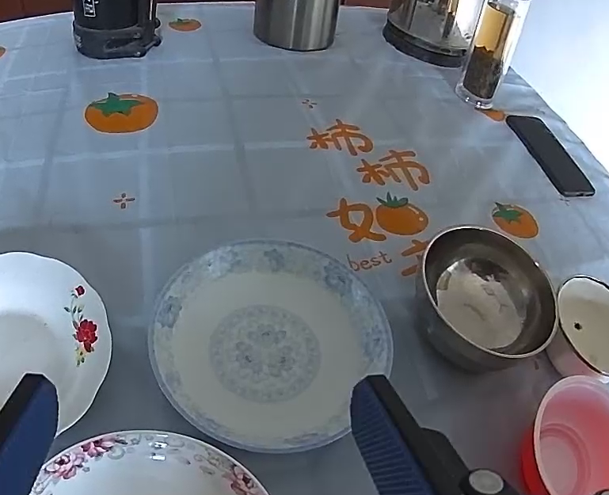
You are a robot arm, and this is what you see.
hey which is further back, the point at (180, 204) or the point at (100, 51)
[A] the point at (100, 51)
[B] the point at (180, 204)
A

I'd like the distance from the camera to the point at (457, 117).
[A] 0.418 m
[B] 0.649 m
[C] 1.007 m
B

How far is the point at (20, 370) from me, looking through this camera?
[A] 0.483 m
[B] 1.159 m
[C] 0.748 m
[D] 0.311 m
D

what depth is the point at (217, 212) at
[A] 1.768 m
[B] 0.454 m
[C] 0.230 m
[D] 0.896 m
B

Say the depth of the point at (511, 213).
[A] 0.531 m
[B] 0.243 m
A

